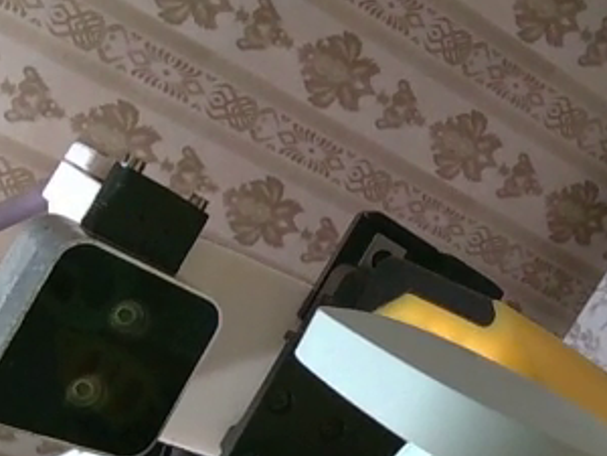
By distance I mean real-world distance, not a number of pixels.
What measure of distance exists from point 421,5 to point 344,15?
67 mm

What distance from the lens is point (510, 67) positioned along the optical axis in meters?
0.72

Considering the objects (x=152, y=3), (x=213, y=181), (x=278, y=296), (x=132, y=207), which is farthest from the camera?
(x=213, y=181)

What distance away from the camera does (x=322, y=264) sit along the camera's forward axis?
2.462ft

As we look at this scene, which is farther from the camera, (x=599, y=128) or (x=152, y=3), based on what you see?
(x=599, y=128)

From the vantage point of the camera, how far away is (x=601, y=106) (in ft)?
2.40

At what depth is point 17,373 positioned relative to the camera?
0.550 ft

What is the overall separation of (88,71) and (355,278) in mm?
552

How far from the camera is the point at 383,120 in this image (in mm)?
720

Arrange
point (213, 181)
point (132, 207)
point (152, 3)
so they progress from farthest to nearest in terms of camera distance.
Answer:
point (213, 181), point (152, 3), point (132, 207)

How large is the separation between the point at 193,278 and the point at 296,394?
3.5 cm

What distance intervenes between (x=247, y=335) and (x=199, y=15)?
0.53 meters

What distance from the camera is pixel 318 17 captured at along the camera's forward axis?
691 millimetres

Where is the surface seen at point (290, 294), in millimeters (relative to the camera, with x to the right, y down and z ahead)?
(-3, 17, 200)

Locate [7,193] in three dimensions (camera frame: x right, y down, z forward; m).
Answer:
(-0.245, -0.026, 0.711)

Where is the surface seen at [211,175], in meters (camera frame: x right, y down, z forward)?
(-0.078, -0.044, 0.721)

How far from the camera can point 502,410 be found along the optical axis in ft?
0.31

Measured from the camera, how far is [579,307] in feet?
2.59

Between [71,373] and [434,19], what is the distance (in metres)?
0.59

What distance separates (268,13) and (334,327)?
607 millimetres

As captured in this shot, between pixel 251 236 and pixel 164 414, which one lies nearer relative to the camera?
pixel 164 414

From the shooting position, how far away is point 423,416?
0.317ft

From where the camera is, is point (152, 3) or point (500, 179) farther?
point (500, 179)
